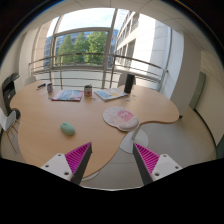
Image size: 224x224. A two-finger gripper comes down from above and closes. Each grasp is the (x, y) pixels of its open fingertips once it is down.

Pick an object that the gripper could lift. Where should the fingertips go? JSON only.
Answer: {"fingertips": [[62, 134], [74, 126]]}

